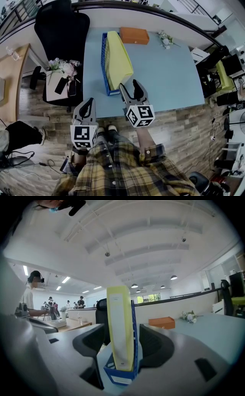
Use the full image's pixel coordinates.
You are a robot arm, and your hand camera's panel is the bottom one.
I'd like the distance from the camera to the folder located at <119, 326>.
Estimated at 10.0 cm.
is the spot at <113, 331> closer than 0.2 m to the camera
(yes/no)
Yes
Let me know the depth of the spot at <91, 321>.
I'd say 95.4 cm.
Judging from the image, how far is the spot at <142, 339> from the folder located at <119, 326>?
4.5 cm
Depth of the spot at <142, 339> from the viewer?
It's 7.7 cm away.
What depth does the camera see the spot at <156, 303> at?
Roughly 65.4 cm from the viewpoint.
